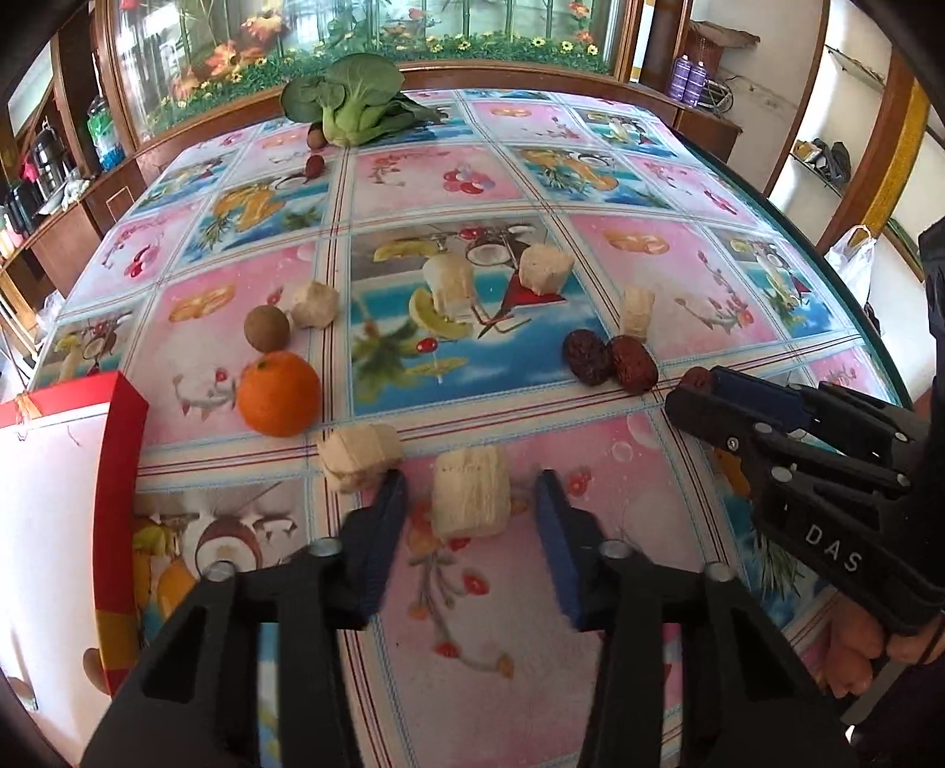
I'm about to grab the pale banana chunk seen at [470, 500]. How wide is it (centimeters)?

2.5 centimeters

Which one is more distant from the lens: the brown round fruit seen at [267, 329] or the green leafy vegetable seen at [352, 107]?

the green leafy vegetable

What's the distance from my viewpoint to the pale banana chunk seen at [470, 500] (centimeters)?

10.4 centimeters

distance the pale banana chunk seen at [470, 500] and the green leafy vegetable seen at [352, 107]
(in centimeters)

36.1 centimeters

